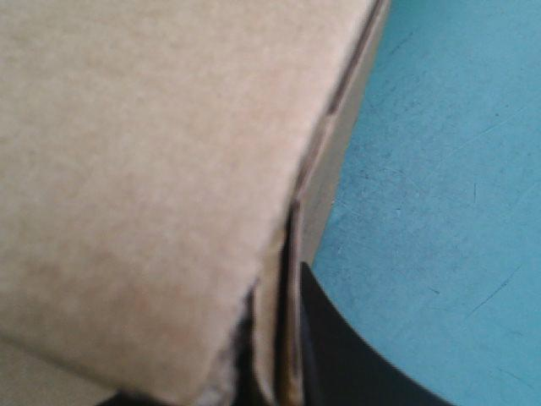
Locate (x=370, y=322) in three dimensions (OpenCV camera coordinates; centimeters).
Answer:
(5.6, 7.7, 23.1)

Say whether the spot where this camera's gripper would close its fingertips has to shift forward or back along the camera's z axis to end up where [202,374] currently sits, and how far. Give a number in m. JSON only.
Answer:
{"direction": "back", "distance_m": 0.055}

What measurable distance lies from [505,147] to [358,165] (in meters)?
0.091

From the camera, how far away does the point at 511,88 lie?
0.898 feet

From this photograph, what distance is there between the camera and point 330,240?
9.71 inches

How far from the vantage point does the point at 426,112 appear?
0.271m

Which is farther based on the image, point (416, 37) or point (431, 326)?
point (416, 37)

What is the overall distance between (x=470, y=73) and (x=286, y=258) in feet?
0.768

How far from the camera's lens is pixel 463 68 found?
0.919ft

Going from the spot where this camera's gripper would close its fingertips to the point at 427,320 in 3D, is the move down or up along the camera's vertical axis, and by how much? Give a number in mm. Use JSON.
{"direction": "down", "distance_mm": 43}

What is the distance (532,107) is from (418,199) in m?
0.098

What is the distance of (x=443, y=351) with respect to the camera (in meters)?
0.225

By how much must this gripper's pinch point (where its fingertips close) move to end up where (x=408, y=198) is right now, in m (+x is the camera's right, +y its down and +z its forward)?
(0.083, -0.023, 0.131)

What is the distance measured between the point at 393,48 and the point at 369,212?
0.388ft

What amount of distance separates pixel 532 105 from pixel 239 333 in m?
0.268

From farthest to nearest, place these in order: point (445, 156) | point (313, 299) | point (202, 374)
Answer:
point (445, 156), point (313, 299), point (202, 374)

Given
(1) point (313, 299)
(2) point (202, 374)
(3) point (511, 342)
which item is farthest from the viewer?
(3) point (511, 342)

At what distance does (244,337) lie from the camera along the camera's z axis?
8.0cm

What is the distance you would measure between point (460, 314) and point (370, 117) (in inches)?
5.03

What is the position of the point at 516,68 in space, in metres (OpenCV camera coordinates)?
(0.163, -0.076, 0.278)

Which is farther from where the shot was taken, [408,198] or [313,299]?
[408,198]

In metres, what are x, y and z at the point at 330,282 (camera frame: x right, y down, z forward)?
(0.035, 0.056, 0.239)

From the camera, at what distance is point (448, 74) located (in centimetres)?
27.9

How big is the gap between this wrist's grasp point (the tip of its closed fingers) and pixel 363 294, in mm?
128

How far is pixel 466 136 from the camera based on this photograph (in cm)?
26.4

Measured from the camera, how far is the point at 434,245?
0.243 m

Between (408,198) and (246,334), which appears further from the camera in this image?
(408,198)
